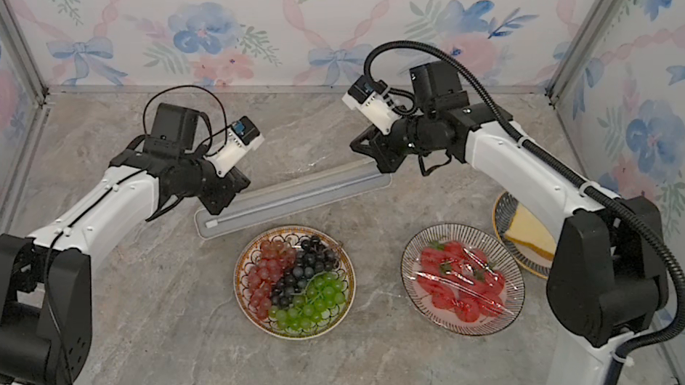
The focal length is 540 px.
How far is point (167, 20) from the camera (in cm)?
113.0
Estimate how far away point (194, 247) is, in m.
0.987
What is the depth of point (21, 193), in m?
1.082
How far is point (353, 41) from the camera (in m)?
1.175
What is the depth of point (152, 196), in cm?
64.9
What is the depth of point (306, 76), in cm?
125.2
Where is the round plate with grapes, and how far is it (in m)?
(290, 277), 0.901 m
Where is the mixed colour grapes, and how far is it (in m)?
(288, 277), 0.902 m
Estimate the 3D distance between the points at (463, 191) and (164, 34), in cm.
69.5
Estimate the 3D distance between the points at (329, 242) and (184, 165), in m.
0.323
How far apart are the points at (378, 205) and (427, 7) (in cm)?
42.1
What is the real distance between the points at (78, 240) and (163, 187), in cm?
16.9
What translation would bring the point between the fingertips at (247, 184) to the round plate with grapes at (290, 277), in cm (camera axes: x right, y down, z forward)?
7.3, 15.2, -1.4
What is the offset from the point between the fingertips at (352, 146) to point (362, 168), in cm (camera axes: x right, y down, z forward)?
2.4, 4.0, 3.7
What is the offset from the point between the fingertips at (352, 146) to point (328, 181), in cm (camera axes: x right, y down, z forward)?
-3.8, 6.3, 3.0
